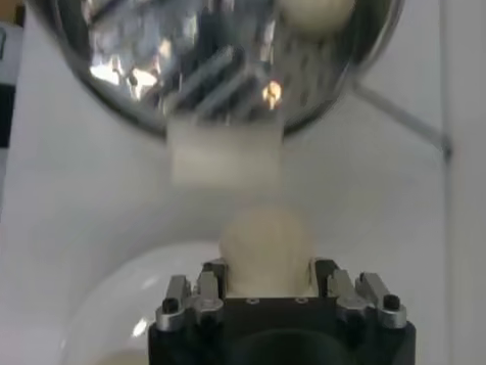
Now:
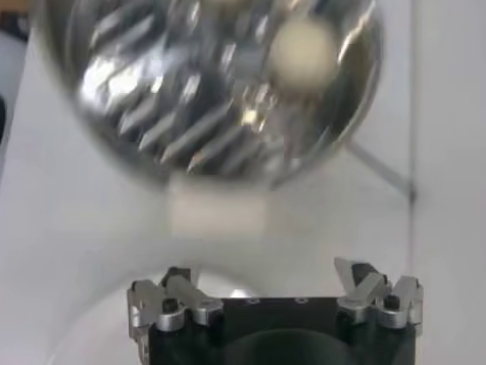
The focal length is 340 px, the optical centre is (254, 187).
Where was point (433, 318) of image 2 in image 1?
[478, 283]
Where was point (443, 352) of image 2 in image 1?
out of view
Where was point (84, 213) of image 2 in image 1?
[94, 184]
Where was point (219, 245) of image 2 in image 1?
[236, 213]
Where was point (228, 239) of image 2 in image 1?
[246, 206]
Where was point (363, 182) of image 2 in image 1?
[392, 139]
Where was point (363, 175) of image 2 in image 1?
[391, 131]
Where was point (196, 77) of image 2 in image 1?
[196, 19]
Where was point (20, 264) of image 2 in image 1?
[34, 239]
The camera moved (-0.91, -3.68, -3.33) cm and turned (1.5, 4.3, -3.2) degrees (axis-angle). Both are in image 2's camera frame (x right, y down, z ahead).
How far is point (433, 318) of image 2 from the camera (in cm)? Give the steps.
In image 1: (478, 283)
Lens distortion: small
Corrected for the turn = (478, 283) rotated by (-1.5, -4.3, 3.2) degrees = (439, 299)
Shift in y = 299 − 318 = -19 px
Pixels from centre = 299 − 187 = 112 px
Depth = (focal length × move down − pixels from centre × move ahead) / shift = (340 × (-3.68) − 112 × (-3.33)) / (-19) = (-1251.2 − (-372.96)) / (-19) = -878.24 / (-19) = 46.2 cm
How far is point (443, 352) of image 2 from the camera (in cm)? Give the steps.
In image 1: out of view, so can't triangulate
Depth by eye ≈ 45.2 cm
